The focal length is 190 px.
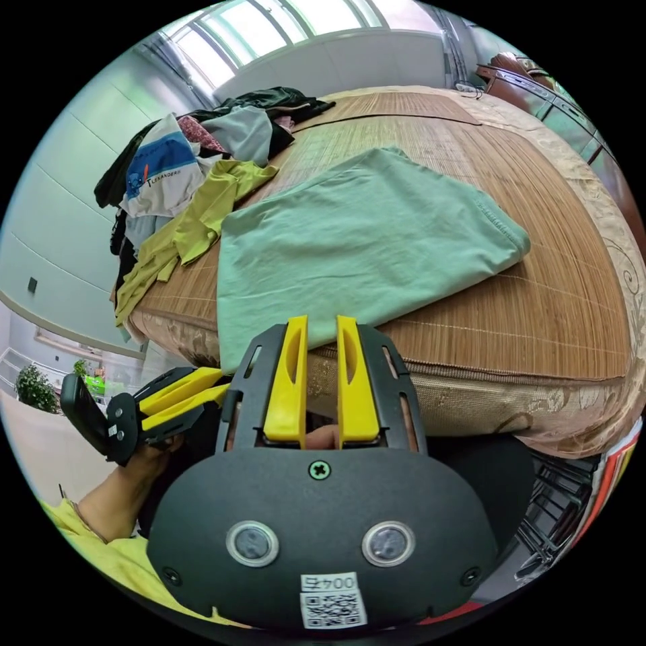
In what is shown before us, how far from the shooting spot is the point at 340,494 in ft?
0.13

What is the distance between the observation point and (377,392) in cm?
7.3

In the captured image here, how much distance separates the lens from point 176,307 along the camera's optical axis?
1.121 feet

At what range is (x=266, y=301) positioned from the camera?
237mm

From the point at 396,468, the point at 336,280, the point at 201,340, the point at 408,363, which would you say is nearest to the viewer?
the point at 396,468

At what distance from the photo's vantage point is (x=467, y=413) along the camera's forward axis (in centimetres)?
14.2

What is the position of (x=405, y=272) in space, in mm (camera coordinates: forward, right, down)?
(184, 90, -60)

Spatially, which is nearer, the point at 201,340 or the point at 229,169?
the point at 201,340

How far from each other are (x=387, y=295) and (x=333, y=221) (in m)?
0.14

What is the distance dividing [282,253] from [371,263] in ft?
0.41

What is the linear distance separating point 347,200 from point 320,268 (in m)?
0.12

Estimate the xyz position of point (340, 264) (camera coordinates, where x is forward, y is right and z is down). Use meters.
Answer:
(0.214, 0.024, -0.076)

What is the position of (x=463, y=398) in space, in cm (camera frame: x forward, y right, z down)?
(14.3, 13.7, 6.7)

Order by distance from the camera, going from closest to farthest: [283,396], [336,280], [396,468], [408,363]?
[396,468]
[283,396]
[408,363]
[336,280]

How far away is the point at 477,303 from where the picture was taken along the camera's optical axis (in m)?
0.16

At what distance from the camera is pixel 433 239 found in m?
0.18

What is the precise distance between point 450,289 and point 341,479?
0.630 feet

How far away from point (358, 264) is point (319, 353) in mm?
109

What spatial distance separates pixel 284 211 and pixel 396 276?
8.58 inches

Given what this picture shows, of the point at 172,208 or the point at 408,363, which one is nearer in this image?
the point at 408,363

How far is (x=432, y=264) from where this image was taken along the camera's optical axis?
6.90 inches

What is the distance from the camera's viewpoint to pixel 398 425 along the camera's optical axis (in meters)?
0.06

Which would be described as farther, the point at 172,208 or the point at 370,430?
the point at 172,208
